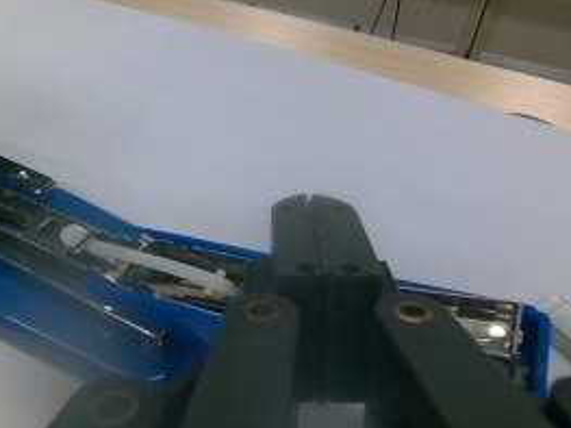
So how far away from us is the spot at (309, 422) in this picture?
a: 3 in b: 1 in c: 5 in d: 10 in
c: 5 in
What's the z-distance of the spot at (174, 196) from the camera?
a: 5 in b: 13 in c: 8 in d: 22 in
c: 8 in
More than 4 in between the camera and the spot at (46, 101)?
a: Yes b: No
a: Yes
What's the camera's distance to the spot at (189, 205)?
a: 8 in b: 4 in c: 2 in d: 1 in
a: 8 in
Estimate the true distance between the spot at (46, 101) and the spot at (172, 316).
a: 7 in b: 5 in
a: 7 in
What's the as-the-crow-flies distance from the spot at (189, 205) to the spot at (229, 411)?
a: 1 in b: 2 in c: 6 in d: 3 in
c: 6 in
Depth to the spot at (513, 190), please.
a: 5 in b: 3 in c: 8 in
c: 8 in
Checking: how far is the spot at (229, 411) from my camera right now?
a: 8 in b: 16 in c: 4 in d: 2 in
d: 2 in
